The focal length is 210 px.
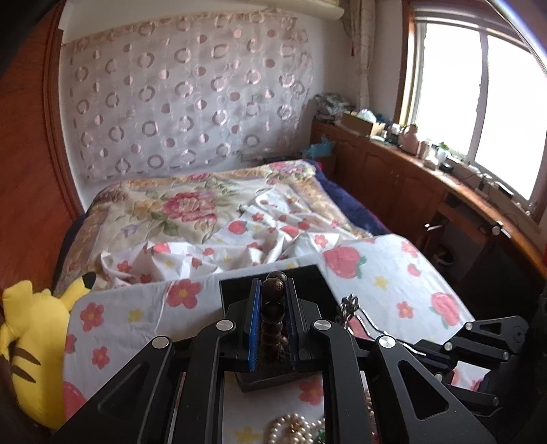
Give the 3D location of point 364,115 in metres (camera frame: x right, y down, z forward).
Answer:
(0.752, -0.964, 1.426)

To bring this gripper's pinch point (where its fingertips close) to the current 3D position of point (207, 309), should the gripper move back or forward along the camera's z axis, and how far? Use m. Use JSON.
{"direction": "forward", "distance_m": 0.134}

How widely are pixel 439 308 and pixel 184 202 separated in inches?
41.04

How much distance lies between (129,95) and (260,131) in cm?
128.1

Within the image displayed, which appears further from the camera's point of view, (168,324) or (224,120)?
(224,120)

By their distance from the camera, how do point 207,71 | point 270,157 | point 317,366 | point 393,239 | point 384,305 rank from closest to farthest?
1. point 317,366
2. point 384,305
3. point 393,239
4. point 207,71
5. point 270,157

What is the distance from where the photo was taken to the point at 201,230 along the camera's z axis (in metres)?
0.803

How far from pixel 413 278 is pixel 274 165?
1152 mm

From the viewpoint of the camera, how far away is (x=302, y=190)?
1.100 meters

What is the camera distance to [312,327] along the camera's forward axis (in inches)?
3.01

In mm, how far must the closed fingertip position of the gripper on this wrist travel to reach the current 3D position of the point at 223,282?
124

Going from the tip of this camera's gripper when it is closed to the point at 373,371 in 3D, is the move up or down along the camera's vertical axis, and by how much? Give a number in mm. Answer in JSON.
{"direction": "down", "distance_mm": 17}

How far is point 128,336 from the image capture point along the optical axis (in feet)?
0.689

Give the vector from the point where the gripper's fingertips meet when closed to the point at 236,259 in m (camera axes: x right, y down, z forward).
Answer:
(-0.118, 0.052, 0.534)

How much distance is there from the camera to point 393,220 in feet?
4.441

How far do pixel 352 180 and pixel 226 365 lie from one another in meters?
1.814

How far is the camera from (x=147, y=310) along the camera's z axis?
0.815 feet

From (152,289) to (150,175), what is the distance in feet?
5.897

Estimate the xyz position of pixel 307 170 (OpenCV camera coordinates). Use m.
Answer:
(0.209, -0.381, 1.248)

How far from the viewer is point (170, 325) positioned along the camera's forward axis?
238 millimetres

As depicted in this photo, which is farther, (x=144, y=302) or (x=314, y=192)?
(x=314, y=192)

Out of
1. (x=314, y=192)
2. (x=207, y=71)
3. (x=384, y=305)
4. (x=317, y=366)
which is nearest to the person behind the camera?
(x=317, y=366)

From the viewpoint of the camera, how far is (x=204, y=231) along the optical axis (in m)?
0.800

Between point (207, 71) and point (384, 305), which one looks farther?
point (207, 71)

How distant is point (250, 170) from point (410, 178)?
1057 mm

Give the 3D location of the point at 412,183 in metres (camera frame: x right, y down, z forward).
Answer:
(0.913, -0.323, 1.138)

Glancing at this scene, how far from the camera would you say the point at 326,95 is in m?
1.793
